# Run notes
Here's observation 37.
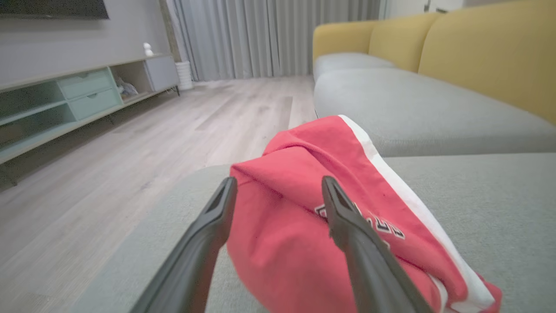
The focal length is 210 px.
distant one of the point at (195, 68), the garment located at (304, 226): the point at (195, 68)
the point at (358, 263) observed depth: 70 millimeters
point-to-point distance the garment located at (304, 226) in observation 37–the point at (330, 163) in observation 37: 73 millimeters
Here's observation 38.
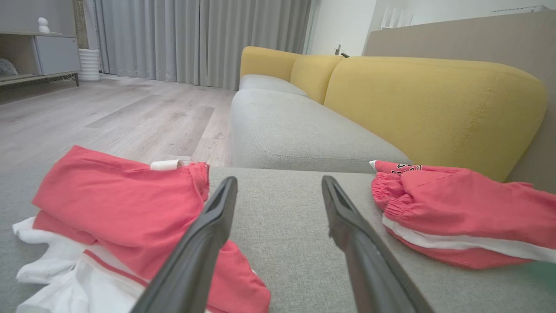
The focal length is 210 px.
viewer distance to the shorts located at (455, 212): 234 millimeters
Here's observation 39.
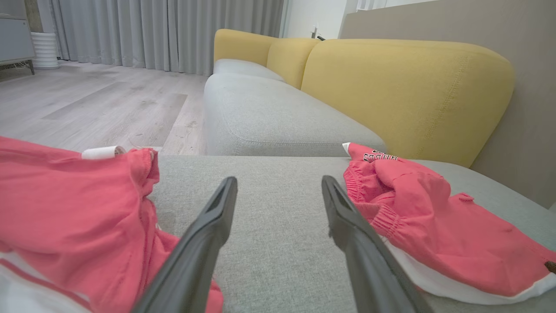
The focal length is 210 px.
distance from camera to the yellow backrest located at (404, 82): 721 millimeters
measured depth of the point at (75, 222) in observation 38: 151 millimeters
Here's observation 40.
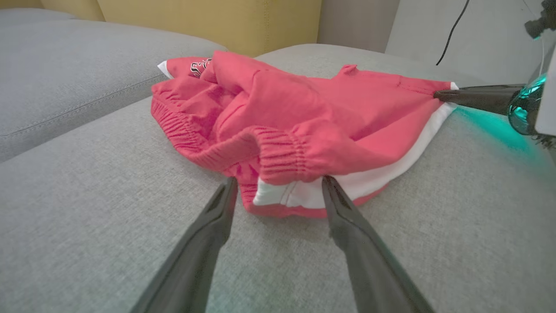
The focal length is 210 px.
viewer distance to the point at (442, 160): 194 millimeters
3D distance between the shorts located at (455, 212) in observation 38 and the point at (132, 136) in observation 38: 1518 millimeters
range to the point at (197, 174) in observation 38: 199 millimeters
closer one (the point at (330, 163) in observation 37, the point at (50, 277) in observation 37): the point at (330, 163) in observation 37
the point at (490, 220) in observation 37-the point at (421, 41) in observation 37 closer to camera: the point at (490, 220) in observation 37
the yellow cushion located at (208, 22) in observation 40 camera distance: 638 millimeters
